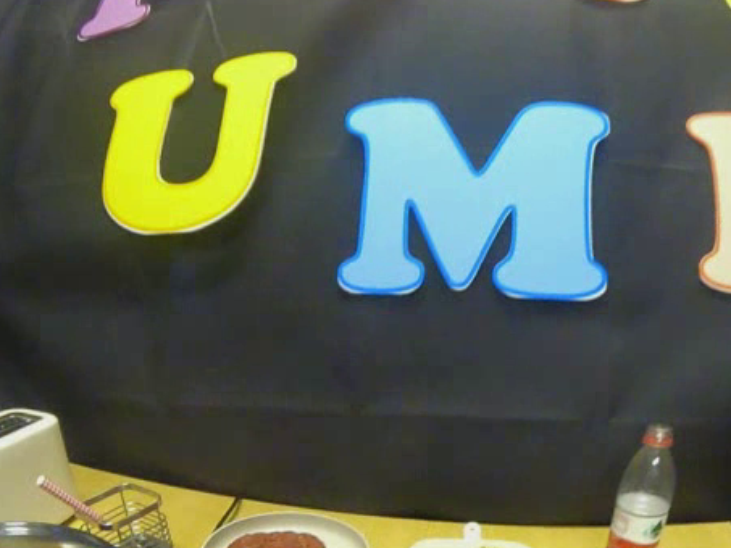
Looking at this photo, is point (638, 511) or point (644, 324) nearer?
point (638, 511)

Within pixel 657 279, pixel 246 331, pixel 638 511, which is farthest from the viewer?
pixel 246 331

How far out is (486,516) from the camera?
24.45 inches

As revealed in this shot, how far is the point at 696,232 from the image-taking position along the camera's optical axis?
0.562 meters

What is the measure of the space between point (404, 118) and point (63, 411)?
0.779 m

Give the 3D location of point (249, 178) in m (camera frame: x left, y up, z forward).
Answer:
(0.164, 0.155, 0.703)

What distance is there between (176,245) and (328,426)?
0.374m

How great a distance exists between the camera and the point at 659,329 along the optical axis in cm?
57.1

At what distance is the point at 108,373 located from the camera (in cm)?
77.0

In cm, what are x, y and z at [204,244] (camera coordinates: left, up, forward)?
(23.5, 5.6, 72.9)

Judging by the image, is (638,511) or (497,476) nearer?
(638,511)

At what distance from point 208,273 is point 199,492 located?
386 millimetres

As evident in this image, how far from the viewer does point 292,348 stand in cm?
69.4

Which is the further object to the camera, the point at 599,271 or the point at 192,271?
the point at 192,271

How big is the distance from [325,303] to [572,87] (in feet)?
1.527

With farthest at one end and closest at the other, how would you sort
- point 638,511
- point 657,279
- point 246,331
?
point 246,331 > point 657,279 > point 638,511

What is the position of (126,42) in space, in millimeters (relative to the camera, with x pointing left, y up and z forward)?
(443, 489, 775)

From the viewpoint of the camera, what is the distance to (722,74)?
0.559 m

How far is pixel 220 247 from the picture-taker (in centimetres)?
72.4

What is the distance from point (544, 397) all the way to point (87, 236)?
0.759m

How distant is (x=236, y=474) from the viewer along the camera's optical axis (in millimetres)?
716

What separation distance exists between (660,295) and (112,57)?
98.2 cm

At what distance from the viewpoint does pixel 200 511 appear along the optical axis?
0.655 m
